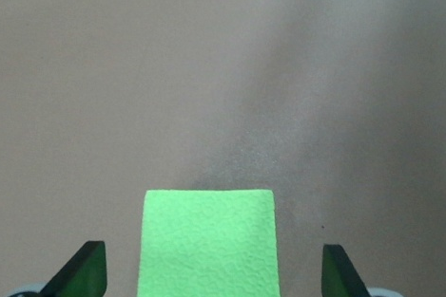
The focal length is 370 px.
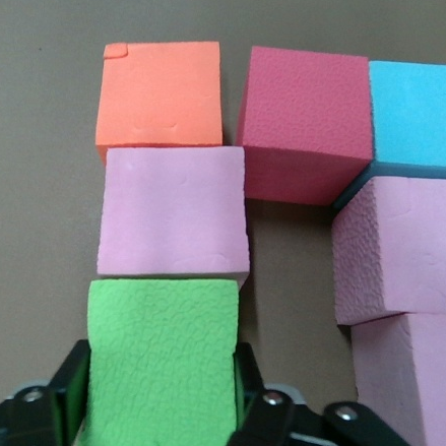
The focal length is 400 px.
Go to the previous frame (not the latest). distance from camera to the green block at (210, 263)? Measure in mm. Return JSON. {"answer_mm": 155}
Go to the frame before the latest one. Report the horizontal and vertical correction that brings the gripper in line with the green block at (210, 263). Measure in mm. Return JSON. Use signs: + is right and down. {"right_mm": -2, "down_mm": -4}
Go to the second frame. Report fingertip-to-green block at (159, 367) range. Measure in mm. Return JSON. {"answer_mm": 21}
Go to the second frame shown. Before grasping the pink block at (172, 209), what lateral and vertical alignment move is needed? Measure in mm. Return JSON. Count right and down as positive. {"right_mm": 3, "down_mm": -68}
